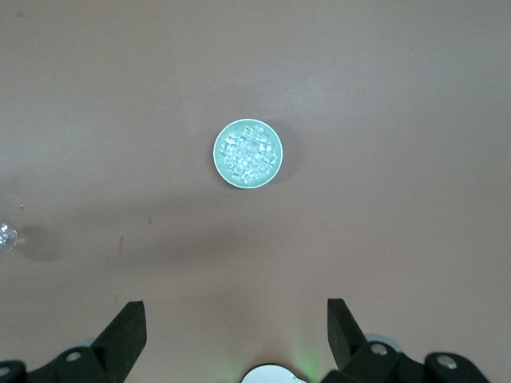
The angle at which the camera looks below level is 80 degrees.
